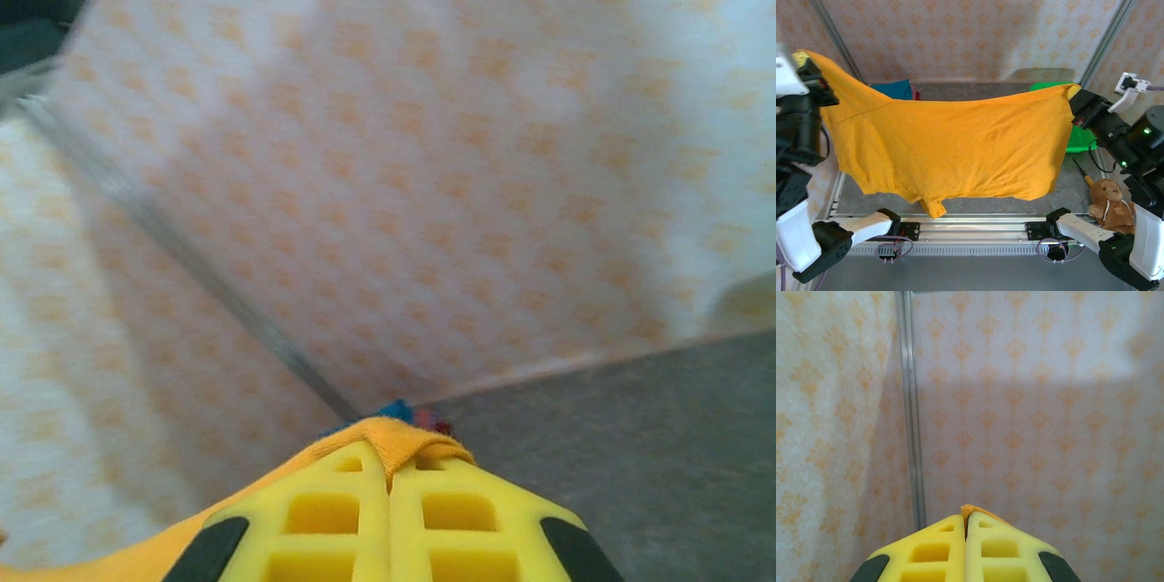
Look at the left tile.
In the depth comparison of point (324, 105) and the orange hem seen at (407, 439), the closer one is the orange hem seen at (407, 439).
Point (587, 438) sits 29 inches from the camera.
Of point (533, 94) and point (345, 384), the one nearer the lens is point (533, 94).
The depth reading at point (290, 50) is 26 inches.
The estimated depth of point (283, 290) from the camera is 39 inches.
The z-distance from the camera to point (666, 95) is 22 inches.
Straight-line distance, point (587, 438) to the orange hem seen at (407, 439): 29 inches.
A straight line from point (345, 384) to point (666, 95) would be 34 inches long.
